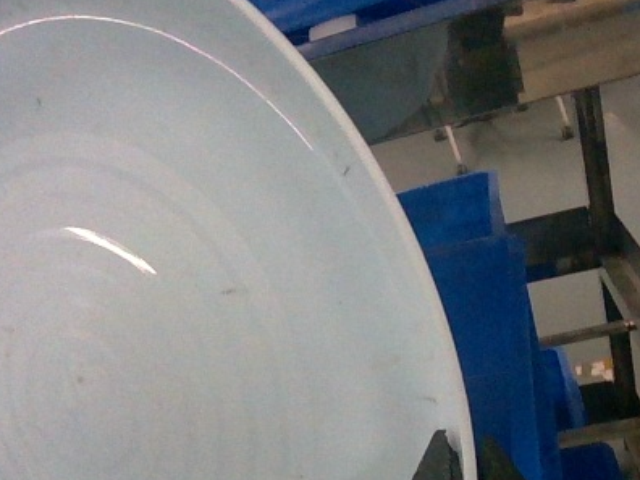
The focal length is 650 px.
For pixel (12, 272) versus pixel (183, 257), the deeper object is pixel (12, 272).
Of pixel (425, 29) and pixel (109, 320), nearest the camera position is pixel (109, 320).
Pixel (44, 209) is at a depth of 0.138 m.
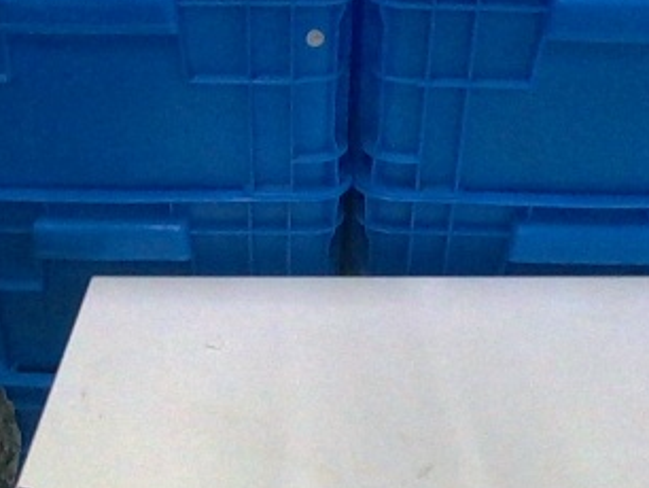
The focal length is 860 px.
Of pixel (348, 11) and pixel (15, 357), nearest the camera position is pixel (348, 11).
Pixel (556, 30) is at a depth of 0.505 m.
